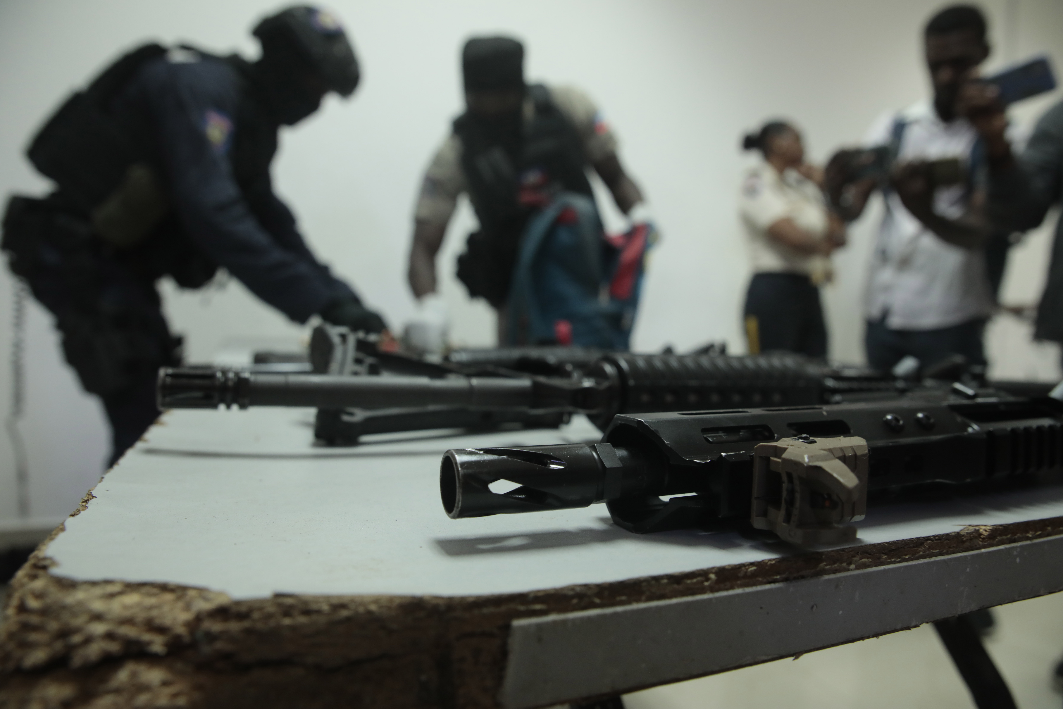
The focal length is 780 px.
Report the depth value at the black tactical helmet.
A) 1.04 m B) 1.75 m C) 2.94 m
B
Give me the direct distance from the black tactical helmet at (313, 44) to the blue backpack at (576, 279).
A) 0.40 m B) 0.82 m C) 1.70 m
B
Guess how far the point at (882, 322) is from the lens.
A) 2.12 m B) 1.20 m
A
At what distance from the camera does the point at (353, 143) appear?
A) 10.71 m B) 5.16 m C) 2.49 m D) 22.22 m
C
